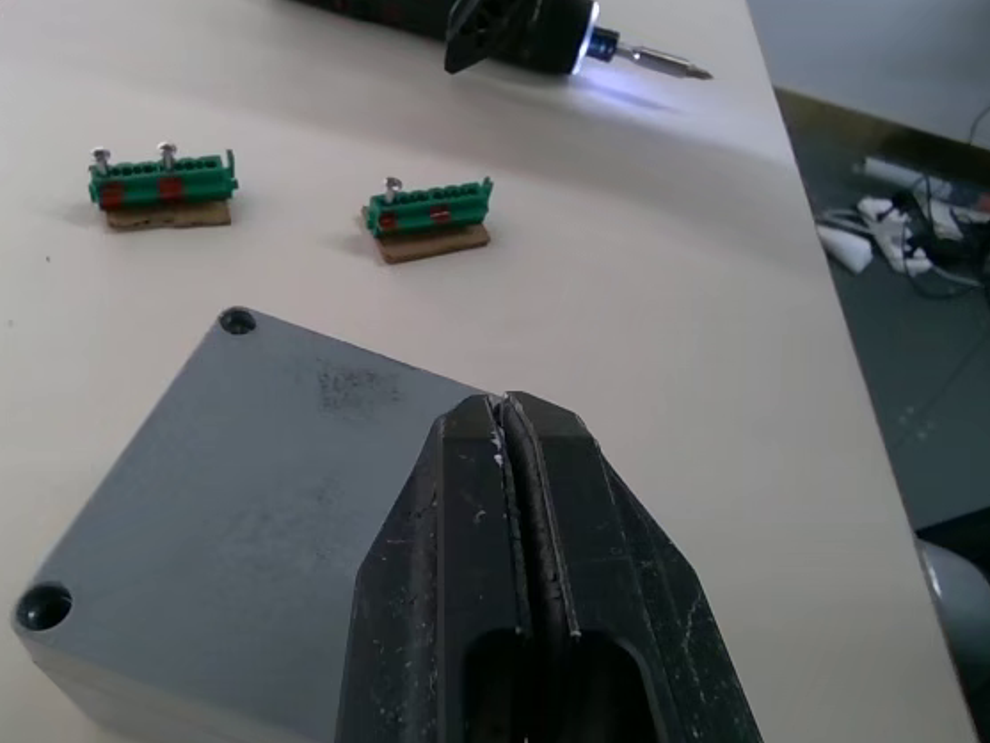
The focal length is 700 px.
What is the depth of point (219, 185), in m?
0.234
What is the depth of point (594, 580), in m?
0.061
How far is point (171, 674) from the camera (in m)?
0.098
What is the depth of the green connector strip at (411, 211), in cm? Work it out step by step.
True span ≈ 4.3 cm
Edges: (367, 218), (488, 200)
Span in the image = sqrt((488 - 367)^2 + (218 - 200)^2) = 122 px
Depth = focal length * true span / span in the image = 700 * 4.3 / 122 = 24.7 cm
